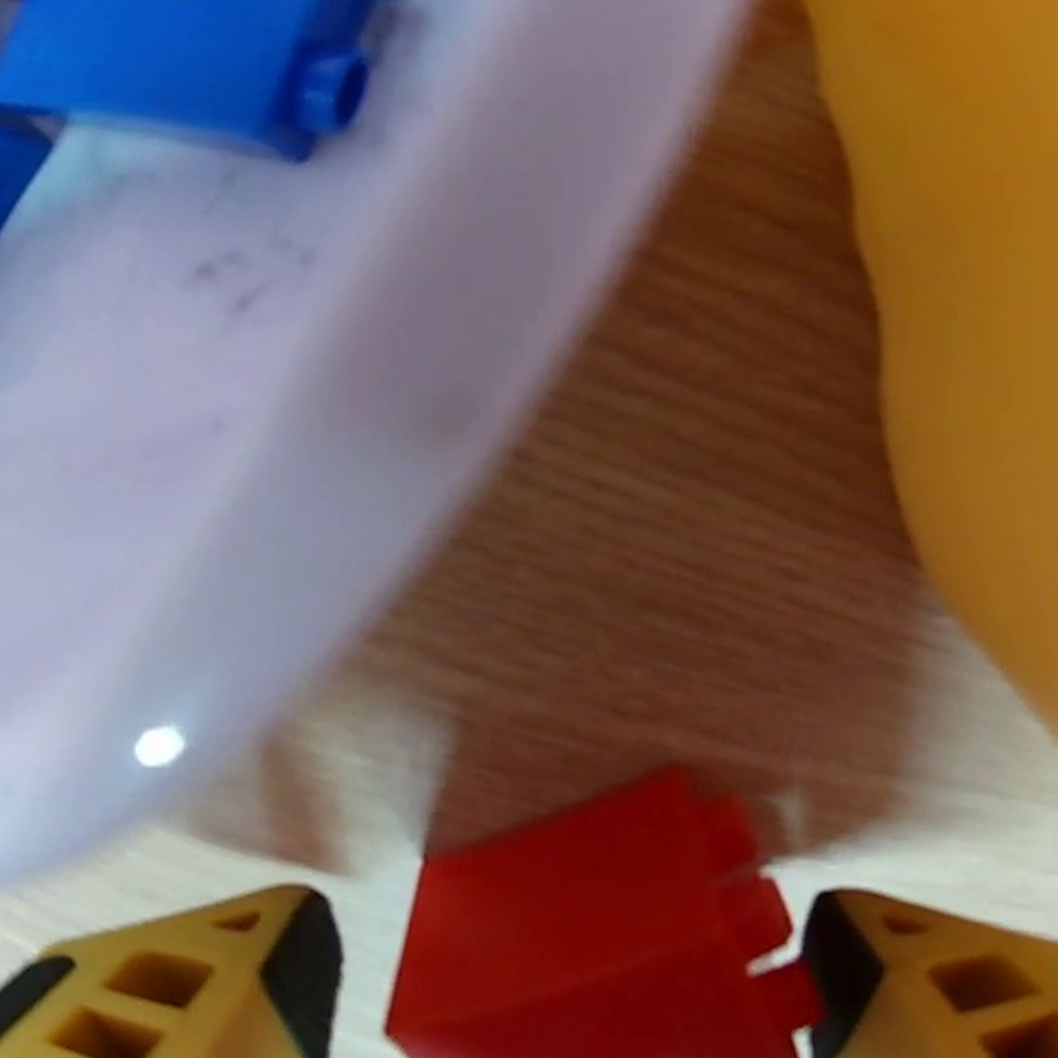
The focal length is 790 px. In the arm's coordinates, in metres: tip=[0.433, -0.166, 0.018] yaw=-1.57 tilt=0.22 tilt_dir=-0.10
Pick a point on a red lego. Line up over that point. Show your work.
Red lego: at (595, 951)
Going straight down, the gripper lands at: (582, 929)
Gap right in the image ≈ 0.001 m
Gap up in the image ≈ 0.013 m (as if seen from straight overhead; perspective puts the point's pixel below the landing spot)
Image right, in the arm's axes = (cos(yaw), sin(yaw)) = (cos(-1.57), sin(-1.57)) = (0.001, -1.000)
Image up, in the arm's axes = (-sin(yaw), cos(yaw)) = (1.000, 0.001)
Move = gap right × image right + gap up × image up = 0.001 × (0.001, -1.000) + 0.013 × (1.000, 0.001) = (0.013, -0.001) m
Target = tip + move = (0.433, -0.166) + (0.013, -0.001) = (0.446, -0.167) m
Length of the move = √(0.013² + (-0.001)²) = 0.013 m
Already lined up (within 0.02 m)? 0.013 < 0.02, so yes
